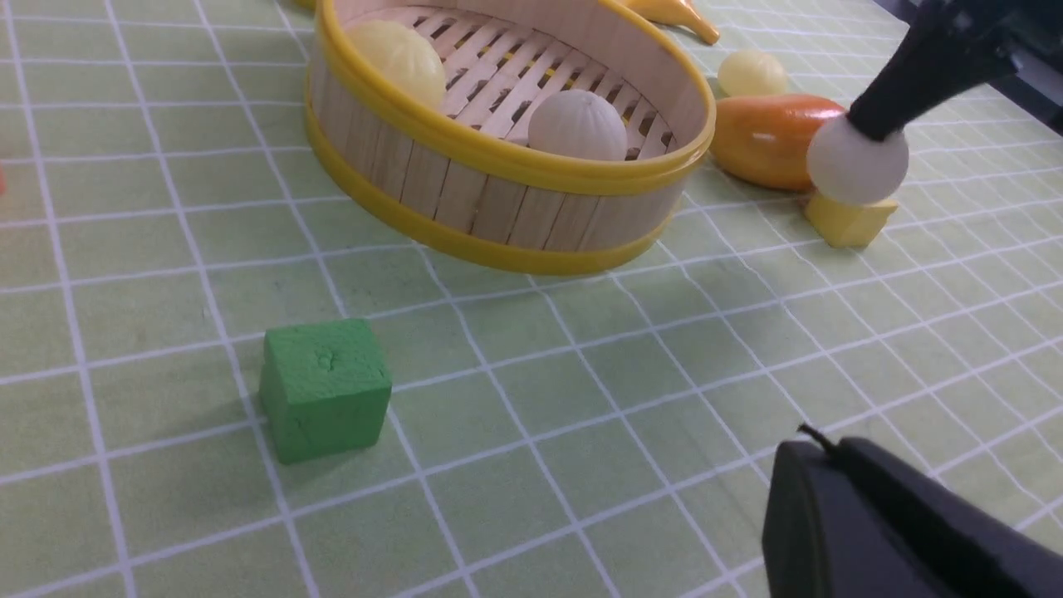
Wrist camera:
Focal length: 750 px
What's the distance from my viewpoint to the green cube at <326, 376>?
around 25.0 centimeters
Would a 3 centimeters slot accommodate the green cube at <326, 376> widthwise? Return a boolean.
false
